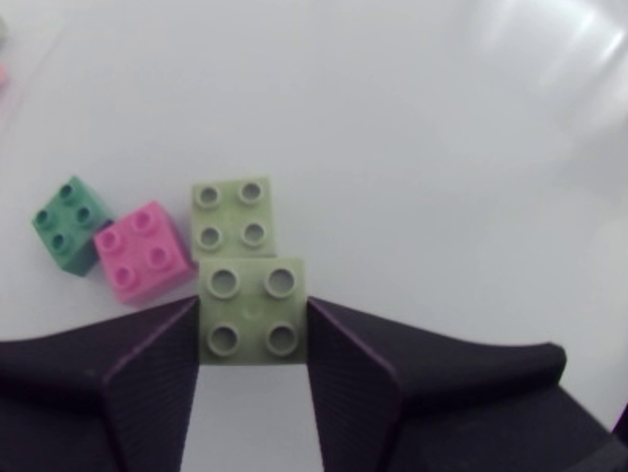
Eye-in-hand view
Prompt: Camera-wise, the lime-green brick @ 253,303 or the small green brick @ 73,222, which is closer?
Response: The lime-green brick

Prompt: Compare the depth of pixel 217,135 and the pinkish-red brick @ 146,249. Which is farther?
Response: Pixel 217,135

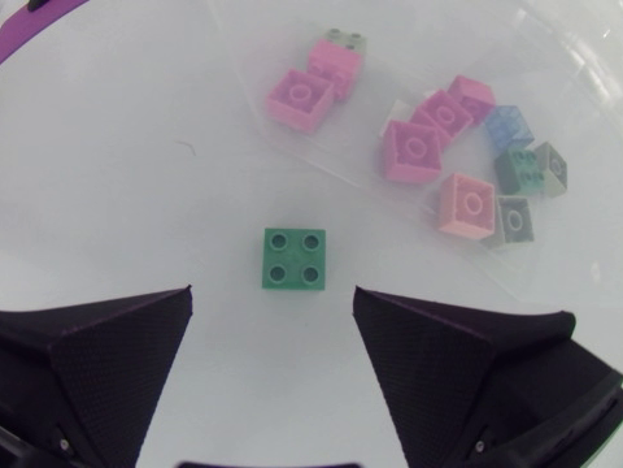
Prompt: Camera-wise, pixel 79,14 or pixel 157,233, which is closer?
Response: Pixel 157,233

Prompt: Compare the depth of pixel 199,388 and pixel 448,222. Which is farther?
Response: Pixel 448,222

